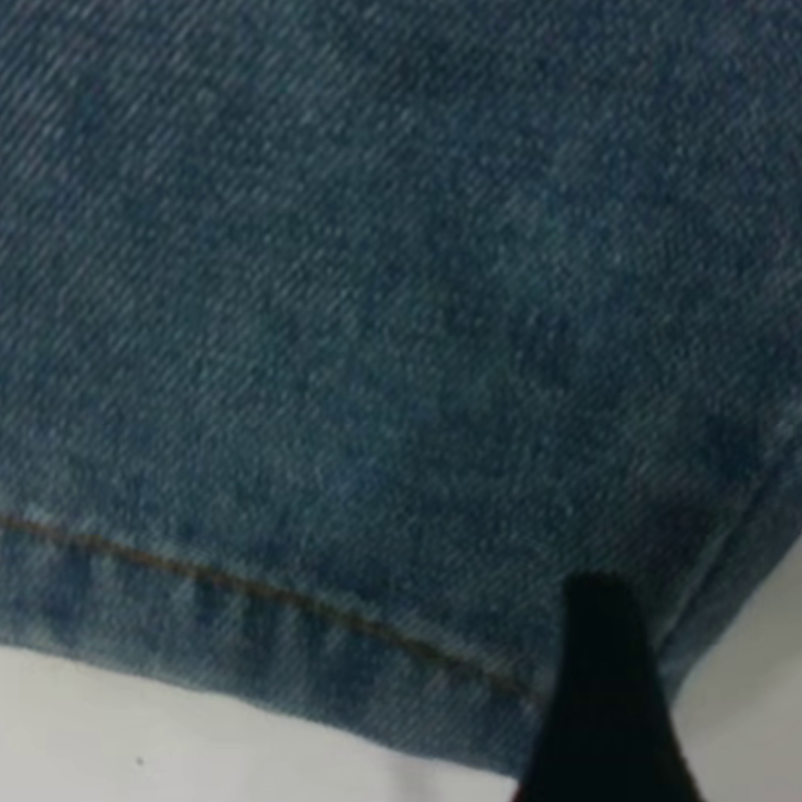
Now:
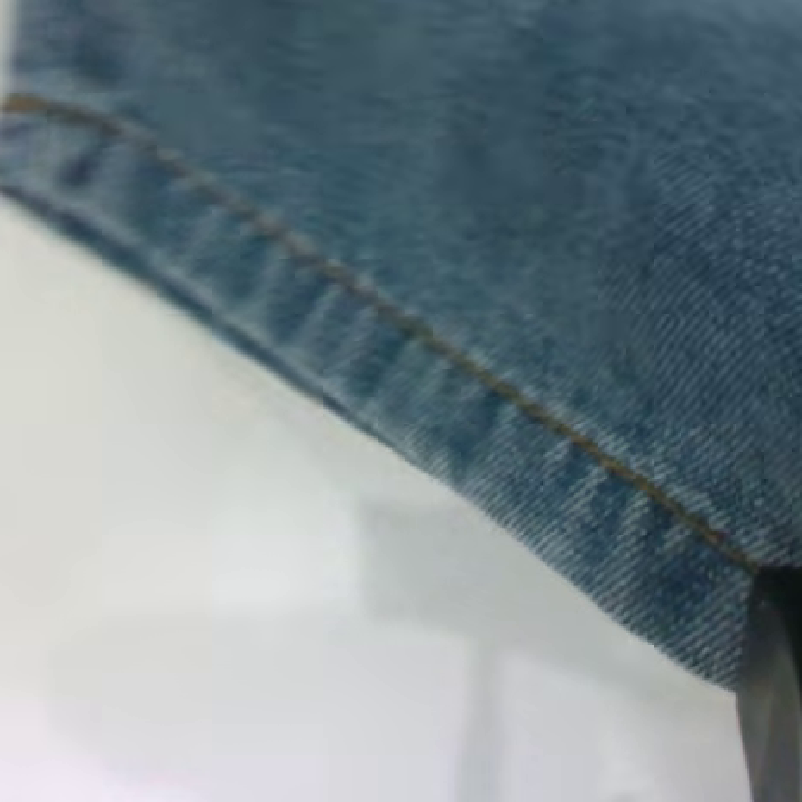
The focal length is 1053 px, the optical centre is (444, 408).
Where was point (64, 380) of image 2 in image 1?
out of view
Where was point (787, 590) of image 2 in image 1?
on the gripper
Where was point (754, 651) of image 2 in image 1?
on the gripper
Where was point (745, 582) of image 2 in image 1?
moved
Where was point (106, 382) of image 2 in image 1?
out of view
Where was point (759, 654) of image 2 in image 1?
on the gripper
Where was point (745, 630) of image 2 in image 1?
on the gripper
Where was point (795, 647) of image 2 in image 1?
on the gripper
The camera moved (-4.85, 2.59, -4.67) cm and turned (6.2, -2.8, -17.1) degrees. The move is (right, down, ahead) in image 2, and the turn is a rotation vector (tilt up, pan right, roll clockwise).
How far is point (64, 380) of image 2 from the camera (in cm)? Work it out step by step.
In image 1: out of view, so can't triangulate
Depth: about 20.1 cm
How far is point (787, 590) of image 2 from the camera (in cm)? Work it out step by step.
In image 1: it moves with the camera, so can't triangulate
Depth: about 12.0 cm
